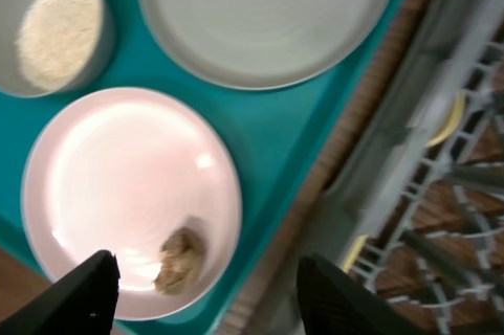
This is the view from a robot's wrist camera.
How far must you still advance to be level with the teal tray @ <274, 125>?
17.7 cm
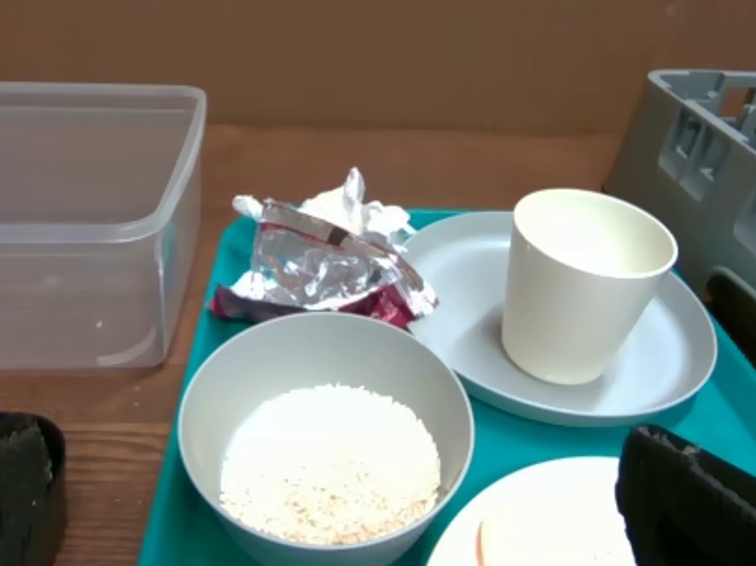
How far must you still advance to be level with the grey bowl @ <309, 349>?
17.5 cm
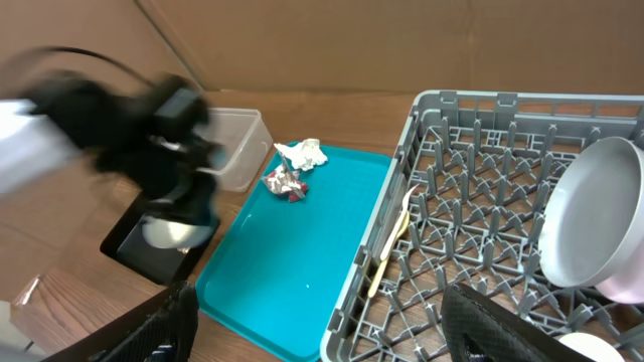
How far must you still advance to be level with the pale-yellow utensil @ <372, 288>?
31.5 cm
